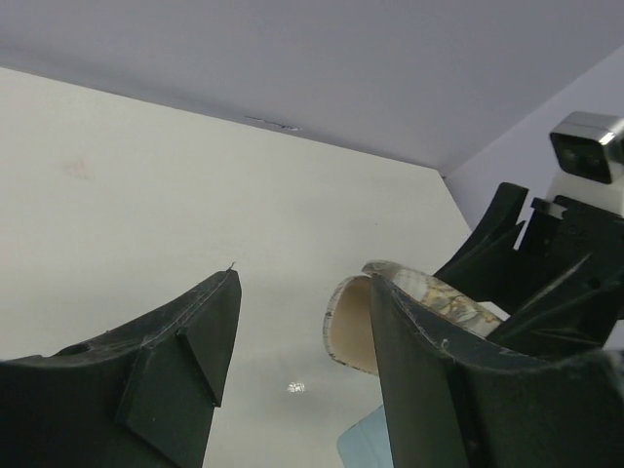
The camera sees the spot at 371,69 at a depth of 0.560 meters.
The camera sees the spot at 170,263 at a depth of 0.363 meters.
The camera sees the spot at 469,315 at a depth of 0.223 meters.
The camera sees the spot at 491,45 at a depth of 0.582 meters.
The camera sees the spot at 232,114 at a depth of 0.557 meters.
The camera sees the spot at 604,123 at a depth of 0.243 meters.
